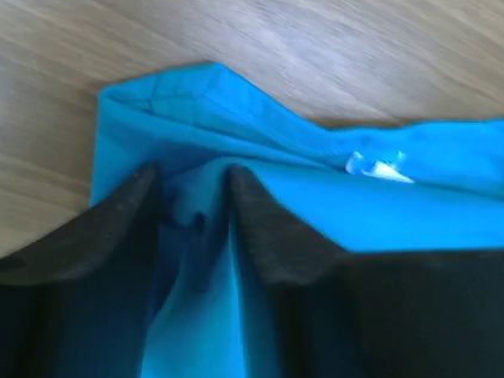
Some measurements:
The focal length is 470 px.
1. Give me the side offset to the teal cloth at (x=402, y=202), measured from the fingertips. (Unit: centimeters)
Right 7.8 centimeters
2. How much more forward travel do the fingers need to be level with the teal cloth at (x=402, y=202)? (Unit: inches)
~0.3 inches
